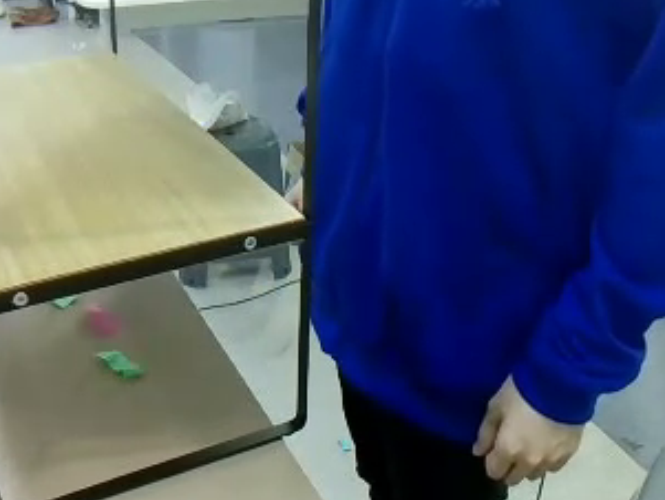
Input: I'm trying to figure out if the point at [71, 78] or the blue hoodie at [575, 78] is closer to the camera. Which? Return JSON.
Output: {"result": "blue hoodie at [575, 78]"}
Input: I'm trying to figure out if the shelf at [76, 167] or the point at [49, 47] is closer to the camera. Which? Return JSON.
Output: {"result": "shelf at [76, 167]"}
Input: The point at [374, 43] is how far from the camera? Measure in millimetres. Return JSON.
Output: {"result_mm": 588}
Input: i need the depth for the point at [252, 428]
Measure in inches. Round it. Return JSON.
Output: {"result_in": 21}
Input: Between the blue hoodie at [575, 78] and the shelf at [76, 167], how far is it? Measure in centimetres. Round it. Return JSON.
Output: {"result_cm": 32}
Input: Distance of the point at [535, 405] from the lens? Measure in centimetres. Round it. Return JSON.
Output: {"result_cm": 55}
